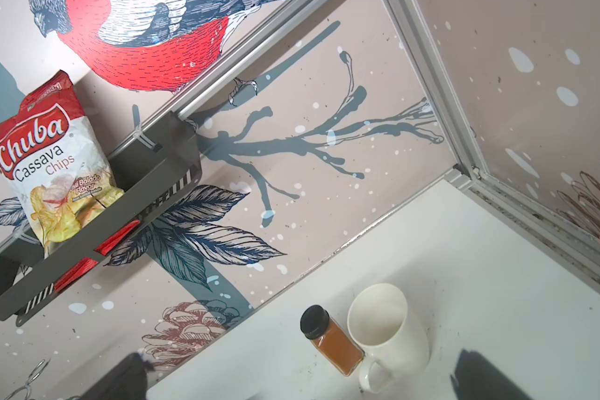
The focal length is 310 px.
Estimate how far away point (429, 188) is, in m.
0.660
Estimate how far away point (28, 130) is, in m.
0.473
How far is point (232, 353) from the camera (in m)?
0.657
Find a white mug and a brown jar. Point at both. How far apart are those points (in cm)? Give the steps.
White mug: pixel (382, 317), depth ≈ 43.7 cm
Brown jar: pixel (320, 327), depth ≈ 43.1 cm
Offset in the image plane ≈ 8.7 cm
Depth offset = 43.7 − 43.1 = 0.6 cm
Total distance = √(offset in the image plane² + depth offset²) = √(8.7² + 0.6²) = 8.7 cm
